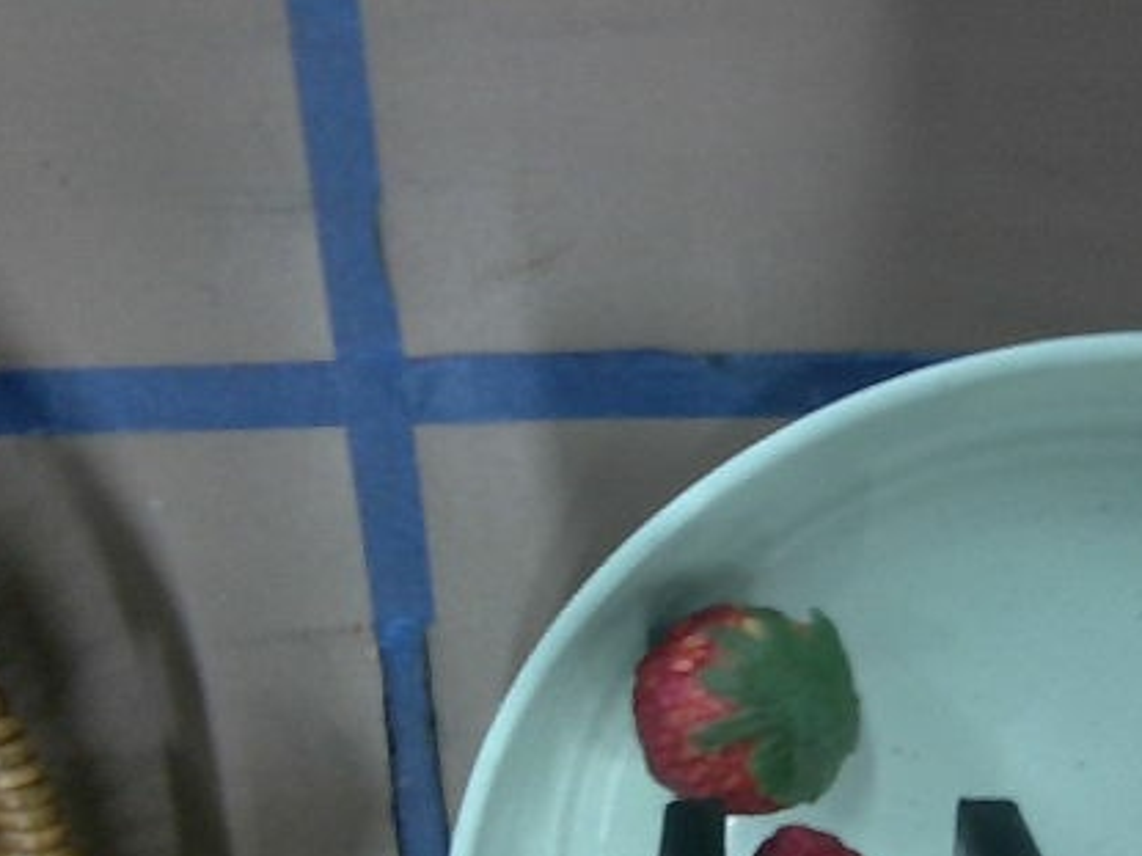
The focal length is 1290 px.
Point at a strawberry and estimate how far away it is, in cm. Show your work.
Position in the image: (747, 705)
Edge pixels: (634, 708), (857, 708)
Apparent size = 857 - 634 = 223 px
True size ≈ 3.2 cm
Distance = focal length · true size / apparent size = 1290 · 3.2 / 223 = 18.5 cm
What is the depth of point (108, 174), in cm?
17.7
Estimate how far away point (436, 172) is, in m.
0.178
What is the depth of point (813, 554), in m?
0.186
